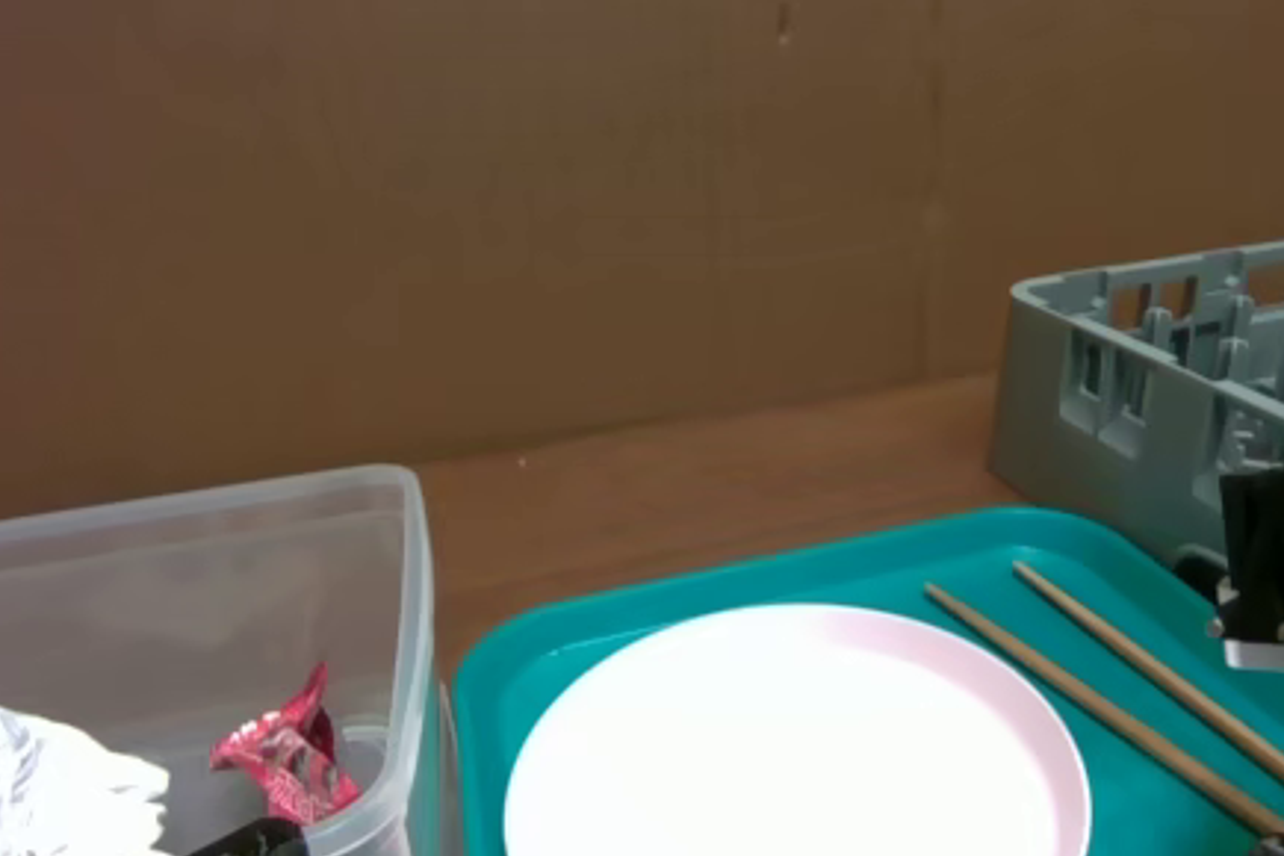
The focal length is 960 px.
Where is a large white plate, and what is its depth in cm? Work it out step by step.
Location: (798, 795)
Edge pixels: (506, 825), (1087, 825)
Size in pixels = 1087 - 506 = 581 px
Real size ≈ 17.7 cm
Depth = focal length · real size / size in pixels = 960 · 17.7 / 581 = 29.2 cm
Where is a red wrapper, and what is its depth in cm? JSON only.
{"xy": [281, 748], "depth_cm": 29.1}
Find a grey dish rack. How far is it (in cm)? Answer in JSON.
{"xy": [1167, 382], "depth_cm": 41.0}
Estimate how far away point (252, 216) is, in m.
0.502
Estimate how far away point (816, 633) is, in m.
0.383
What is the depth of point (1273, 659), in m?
0.234
